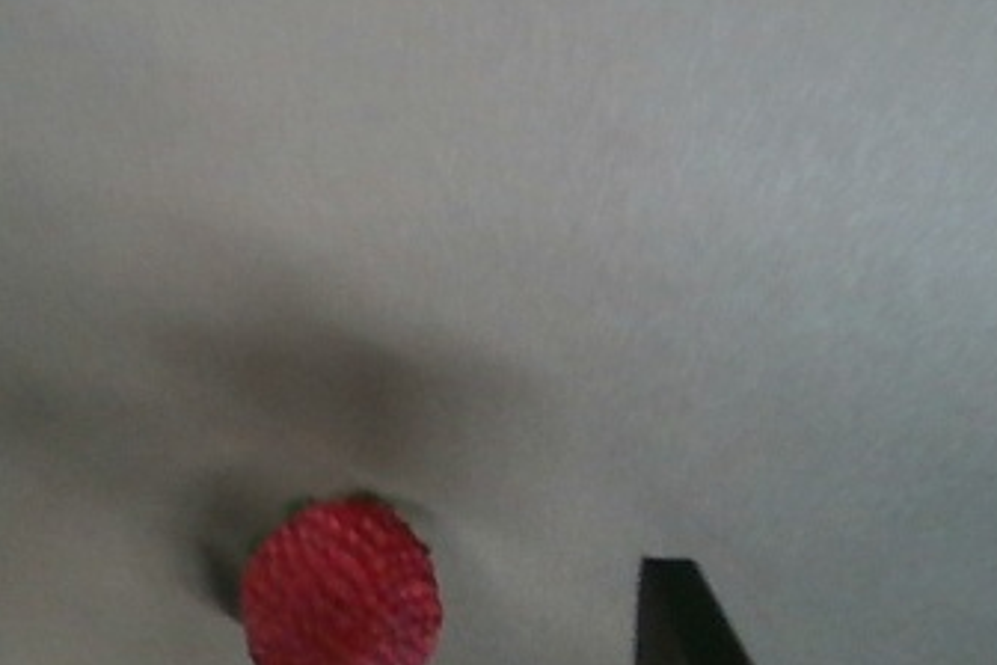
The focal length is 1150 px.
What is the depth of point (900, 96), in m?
0.180
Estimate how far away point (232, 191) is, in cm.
17.7
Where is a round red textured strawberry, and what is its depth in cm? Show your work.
Pixel: (342, 604)
Edge pixels: (245, 628), (438, 580)
Size in pixels = √((438 - 245)² + (628 - 580)²) = 199 px
Real size ≈ 2.9 cm
Distance from the camera = focal length · real size / size in pixels = 1150 · 2.9 / 199 = 16.8 cm
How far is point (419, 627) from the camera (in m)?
0.165
